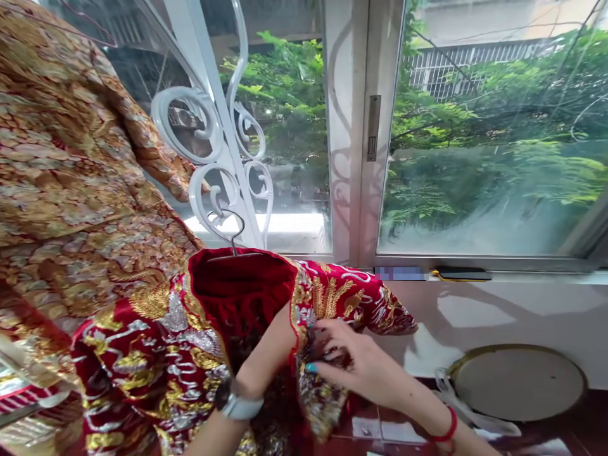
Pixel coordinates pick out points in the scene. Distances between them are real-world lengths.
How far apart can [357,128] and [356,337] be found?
0.557m

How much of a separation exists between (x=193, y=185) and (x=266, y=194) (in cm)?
19.6

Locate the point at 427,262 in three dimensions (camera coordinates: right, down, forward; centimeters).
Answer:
(45.9, 17.2, 71.5)

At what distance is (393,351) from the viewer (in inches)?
39.25

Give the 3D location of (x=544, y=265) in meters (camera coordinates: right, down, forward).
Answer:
(0.862, 0.181, 0.654)

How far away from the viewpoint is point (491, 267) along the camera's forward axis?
0.681 metres

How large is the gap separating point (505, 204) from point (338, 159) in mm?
543

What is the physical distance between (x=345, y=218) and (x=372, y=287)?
0.338 metres

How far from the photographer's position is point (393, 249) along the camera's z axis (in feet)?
2.275

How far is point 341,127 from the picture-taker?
19.10 inches

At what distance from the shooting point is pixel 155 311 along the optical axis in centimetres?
27.8

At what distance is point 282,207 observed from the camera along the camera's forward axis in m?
0.667

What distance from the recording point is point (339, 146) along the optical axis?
0.513m

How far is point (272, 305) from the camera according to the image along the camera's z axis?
32.2 cm

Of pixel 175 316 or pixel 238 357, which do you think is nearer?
pixel 175 316

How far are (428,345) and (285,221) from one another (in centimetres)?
107.8

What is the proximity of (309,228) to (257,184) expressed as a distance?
2.635 ft

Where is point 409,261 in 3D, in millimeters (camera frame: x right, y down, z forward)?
(391, 163, 718)

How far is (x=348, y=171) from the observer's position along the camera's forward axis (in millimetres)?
548
